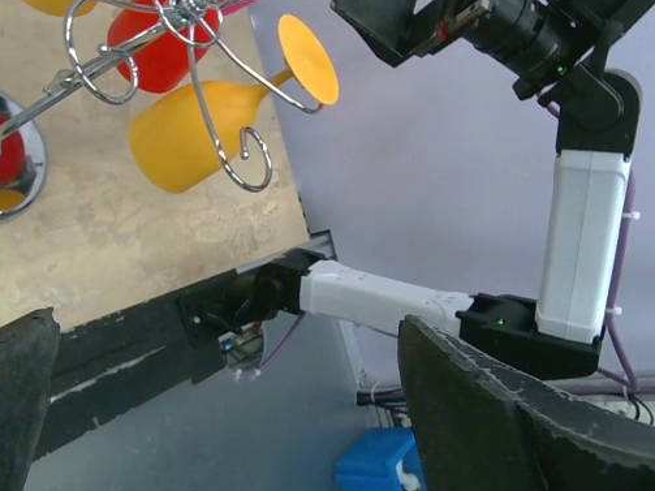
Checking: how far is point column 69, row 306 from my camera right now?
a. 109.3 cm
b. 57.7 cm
b
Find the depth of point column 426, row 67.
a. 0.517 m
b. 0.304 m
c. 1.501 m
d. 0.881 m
d
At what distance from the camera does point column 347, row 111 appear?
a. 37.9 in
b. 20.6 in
a
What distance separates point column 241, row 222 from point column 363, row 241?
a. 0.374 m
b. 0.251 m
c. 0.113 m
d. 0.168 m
b
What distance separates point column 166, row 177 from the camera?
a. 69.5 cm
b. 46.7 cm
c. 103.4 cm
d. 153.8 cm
b
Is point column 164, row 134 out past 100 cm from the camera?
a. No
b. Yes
a
